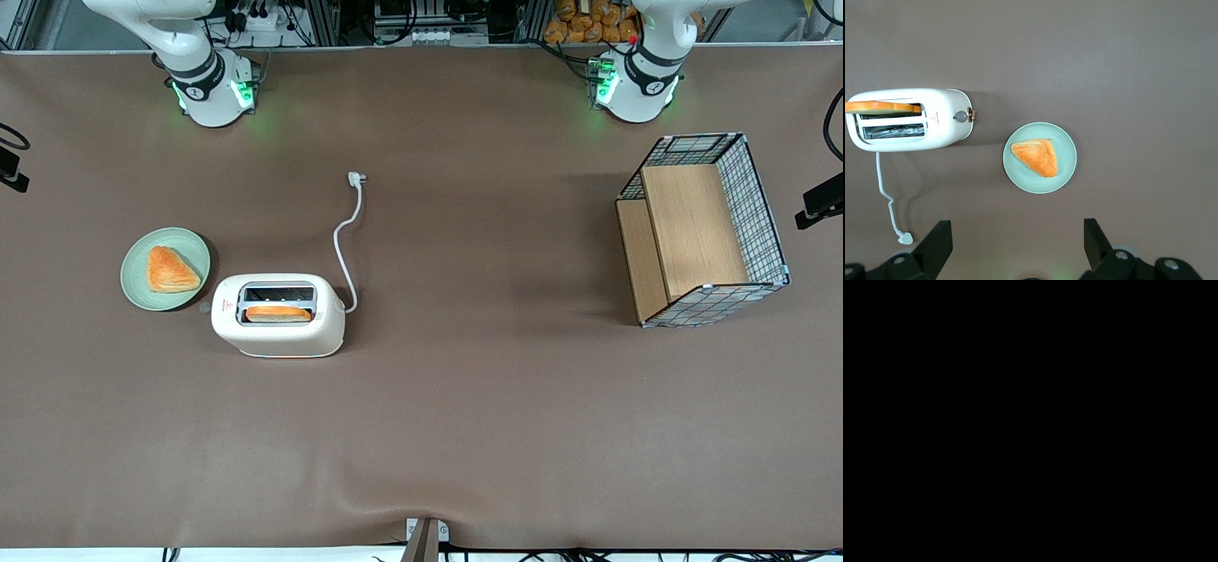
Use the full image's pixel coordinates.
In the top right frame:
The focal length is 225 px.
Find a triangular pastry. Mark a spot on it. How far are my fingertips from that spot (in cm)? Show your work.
Where the fingertips would meet: at (1020, 217), depth ~ 15.5 cm
Triangular pastry: at (1036, 156), depth ~ 58.3 cm
Forward = object depth - fingertip depth = 58.3 - 15.5 = 42.8 cm
Right of the fingertips ~ 1.7 cm
Down from the fingertips ~ -1.2 cm
Total distance = sqrt(forward**2 + right**2 + down**2) = sqrt(42.8**2 + 1.7**2 + (-1.2)**2) = 42.9 cm
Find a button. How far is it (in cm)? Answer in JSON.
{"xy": [962, 116], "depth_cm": 47.0}
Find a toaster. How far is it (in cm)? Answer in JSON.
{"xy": [909, 118], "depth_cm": 46.0}
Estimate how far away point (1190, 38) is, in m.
0.58
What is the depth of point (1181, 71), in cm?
59.2
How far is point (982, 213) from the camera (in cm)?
66.2
